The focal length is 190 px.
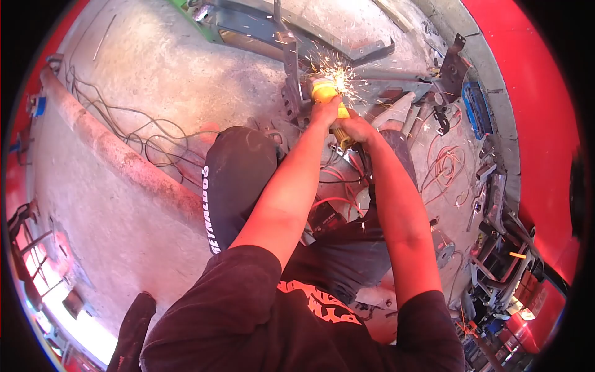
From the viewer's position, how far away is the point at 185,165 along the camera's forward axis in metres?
0.684

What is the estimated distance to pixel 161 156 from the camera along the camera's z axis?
2.143ft

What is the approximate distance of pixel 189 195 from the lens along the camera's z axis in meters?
0.526

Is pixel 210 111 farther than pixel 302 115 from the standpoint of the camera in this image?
Yes

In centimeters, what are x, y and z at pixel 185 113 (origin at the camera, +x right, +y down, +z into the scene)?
(-44.1, -32.5, 62.3)

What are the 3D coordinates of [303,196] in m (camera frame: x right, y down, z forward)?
(0.014, 0.004, 0.312)

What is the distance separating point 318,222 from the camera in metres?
0.742

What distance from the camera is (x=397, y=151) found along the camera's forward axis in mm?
652

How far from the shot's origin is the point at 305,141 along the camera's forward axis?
1.205 feet

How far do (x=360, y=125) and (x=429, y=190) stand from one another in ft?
2.786

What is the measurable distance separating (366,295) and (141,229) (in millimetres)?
1171

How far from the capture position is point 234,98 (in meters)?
0.641

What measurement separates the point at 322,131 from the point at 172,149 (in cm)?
62.9

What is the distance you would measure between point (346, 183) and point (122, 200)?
1.131 metres

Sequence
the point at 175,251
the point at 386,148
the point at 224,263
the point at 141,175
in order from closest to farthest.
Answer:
the point at 224,263
the point at 386,148
the point at 141,175
the point at 175,251

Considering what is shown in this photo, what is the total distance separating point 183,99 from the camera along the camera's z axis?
0.601 metres

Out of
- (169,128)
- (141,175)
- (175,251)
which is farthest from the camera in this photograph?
(175,251)

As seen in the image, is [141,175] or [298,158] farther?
[141,175]

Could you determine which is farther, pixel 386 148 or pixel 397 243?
pixel 386 148

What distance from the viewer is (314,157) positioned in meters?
0.357

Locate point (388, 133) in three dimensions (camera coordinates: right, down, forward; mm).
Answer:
(380, -246, 678)

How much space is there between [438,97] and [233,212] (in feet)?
2.992

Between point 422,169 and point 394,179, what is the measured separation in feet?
2.556
